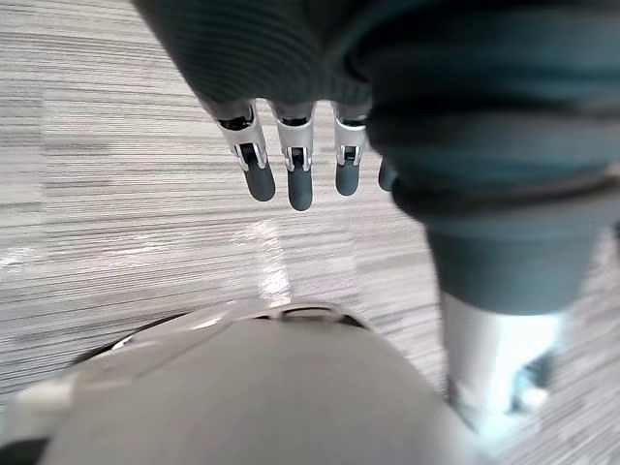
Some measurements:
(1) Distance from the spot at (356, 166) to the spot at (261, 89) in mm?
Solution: around 91 millimeters
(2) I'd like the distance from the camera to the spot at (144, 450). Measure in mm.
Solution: around 157 millimeters
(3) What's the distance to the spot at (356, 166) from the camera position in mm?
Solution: around 170 millimeters
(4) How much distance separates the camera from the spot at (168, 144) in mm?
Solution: around 533 millimeters
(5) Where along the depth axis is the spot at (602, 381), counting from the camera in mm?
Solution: around 938 millimeters
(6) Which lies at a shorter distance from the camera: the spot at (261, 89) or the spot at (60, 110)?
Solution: the spot at (261, 89)
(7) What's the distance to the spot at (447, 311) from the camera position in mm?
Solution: around 77 millimeters
